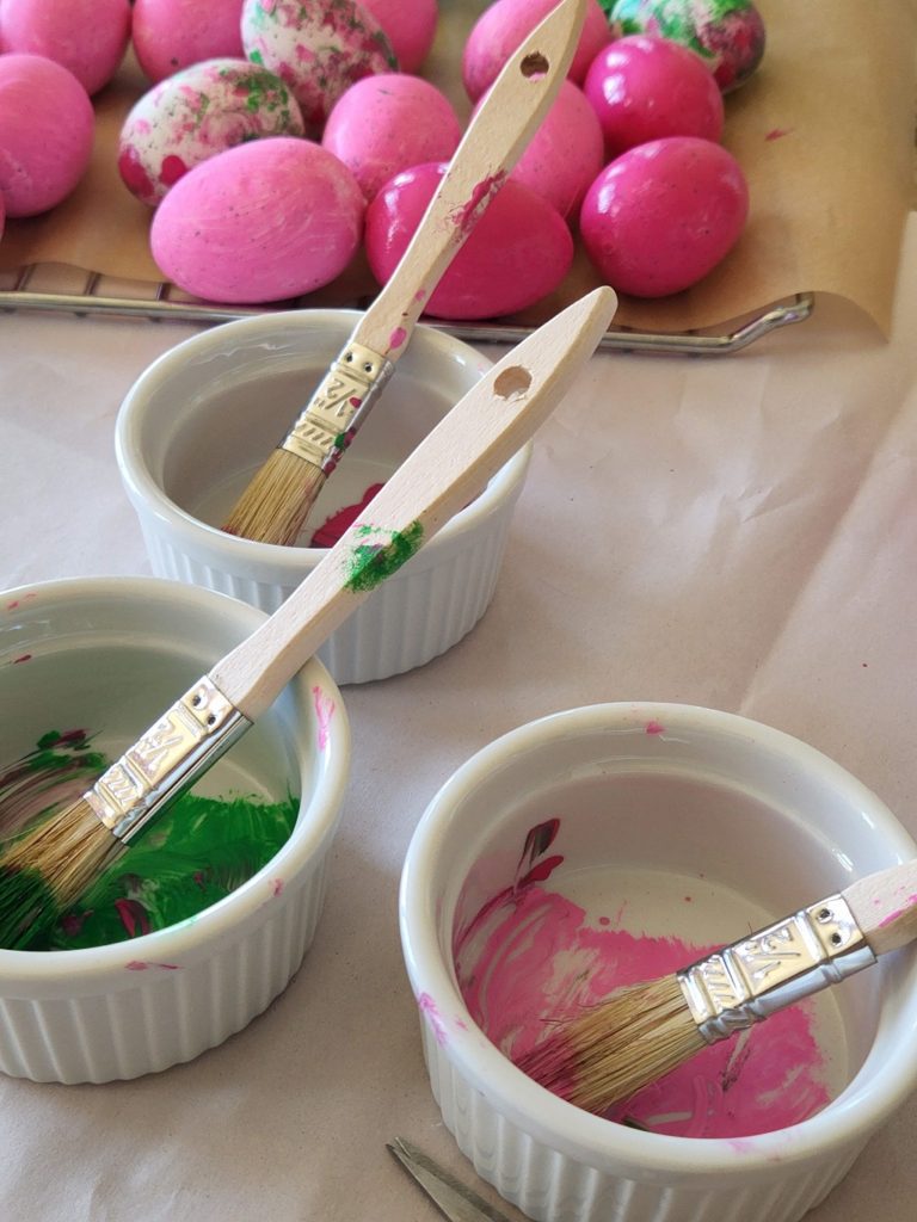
Prompt: check: width of the metal ferrule @ (775, 969) < 2.5 cm?
Response: Yep.

Prompt: Tell me the width of the brush bristle @ (617, 1047) in the real world.
Response: 1.6 cm.

Prompt: The dyed easter egg @ (258, 221): how wide?
Response: 3.9 cm.

